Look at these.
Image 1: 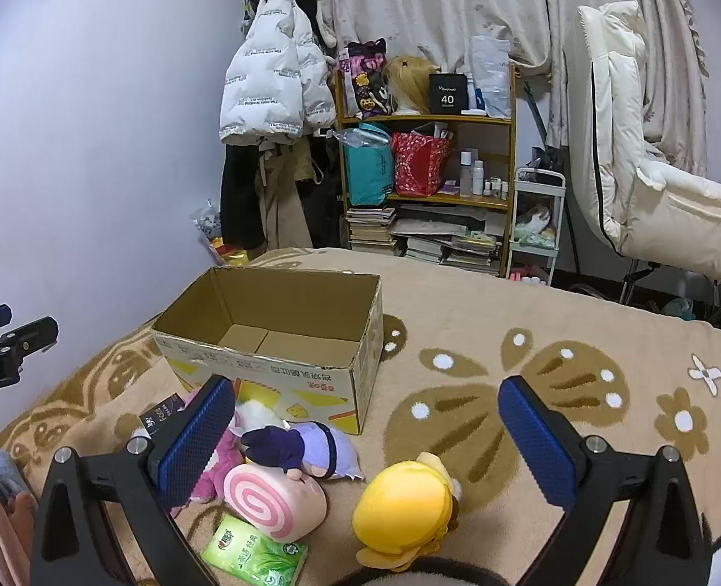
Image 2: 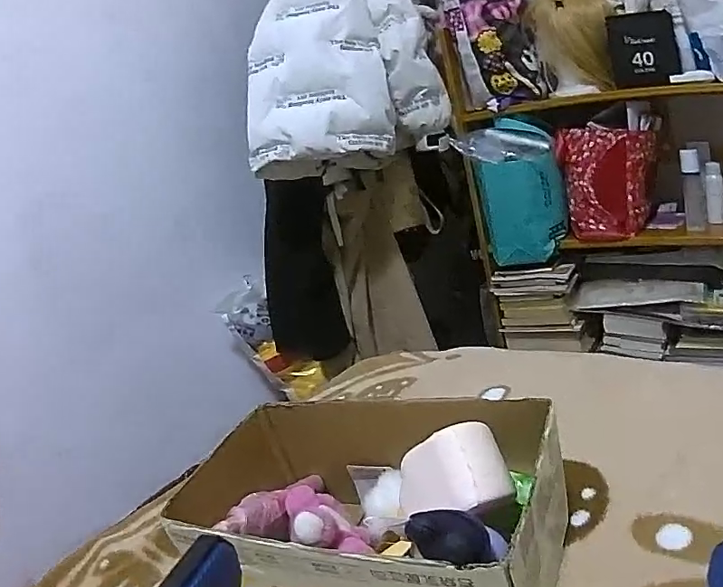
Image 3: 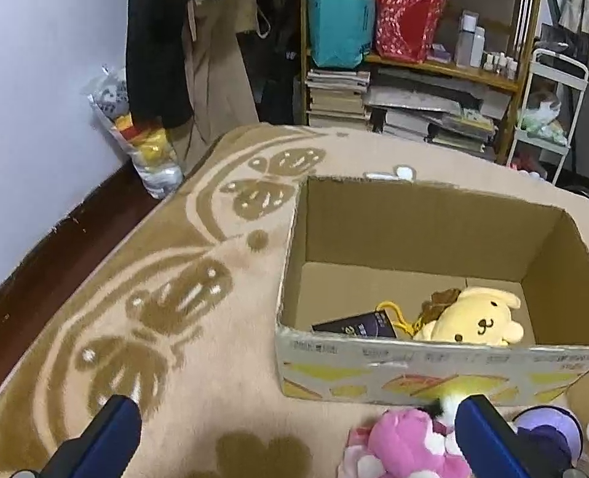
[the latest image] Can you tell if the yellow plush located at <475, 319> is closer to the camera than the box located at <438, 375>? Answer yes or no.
No

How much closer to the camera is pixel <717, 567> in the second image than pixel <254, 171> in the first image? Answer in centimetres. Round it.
107

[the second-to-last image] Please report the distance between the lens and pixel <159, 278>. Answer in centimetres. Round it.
136

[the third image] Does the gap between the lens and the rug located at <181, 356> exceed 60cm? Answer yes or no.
No

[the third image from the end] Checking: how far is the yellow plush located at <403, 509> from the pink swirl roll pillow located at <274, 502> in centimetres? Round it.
10

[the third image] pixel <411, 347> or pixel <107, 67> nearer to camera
pixel <411, 347>

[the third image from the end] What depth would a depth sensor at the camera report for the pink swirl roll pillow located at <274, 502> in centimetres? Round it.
19

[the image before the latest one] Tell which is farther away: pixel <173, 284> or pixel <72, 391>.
pixel <173, 284>

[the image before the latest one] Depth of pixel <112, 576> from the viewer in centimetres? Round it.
47

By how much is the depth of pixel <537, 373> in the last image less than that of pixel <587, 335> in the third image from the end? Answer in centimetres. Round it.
18

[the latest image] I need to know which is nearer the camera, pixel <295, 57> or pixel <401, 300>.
pixel <401, 300>

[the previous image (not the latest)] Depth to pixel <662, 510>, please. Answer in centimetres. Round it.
35

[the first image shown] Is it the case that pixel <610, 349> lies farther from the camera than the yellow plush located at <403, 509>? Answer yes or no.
Yes

